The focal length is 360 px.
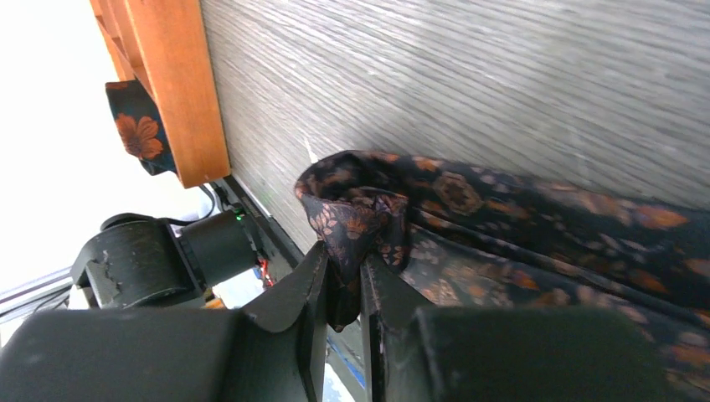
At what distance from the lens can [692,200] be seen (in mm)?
75

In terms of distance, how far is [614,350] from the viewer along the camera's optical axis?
0.031 m

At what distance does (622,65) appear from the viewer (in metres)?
0.076

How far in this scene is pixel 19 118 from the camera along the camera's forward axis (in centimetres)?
45.3

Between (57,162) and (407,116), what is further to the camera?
(57,162)

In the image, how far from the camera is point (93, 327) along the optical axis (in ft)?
0.108

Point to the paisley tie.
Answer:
[502,226]

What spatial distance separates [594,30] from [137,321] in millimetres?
98

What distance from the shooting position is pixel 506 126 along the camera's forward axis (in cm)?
10.3

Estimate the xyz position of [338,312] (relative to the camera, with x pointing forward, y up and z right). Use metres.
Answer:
(0.124, -0.037, -0.004)

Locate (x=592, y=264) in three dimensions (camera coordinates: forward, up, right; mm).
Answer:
(94, -15, 64)

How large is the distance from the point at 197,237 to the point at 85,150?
33.8cm

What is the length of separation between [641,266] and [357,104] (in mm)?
114

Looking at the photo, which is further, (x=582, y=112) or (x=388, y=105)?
(x=388, y=105)

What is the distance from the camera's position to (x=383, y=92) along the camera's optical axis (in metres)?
0.140

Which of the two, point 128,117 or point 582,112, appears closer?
point 582,112

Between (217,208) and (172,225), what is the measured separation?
0.098 metres

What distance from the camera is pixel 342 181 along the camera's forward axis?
15.5 cm
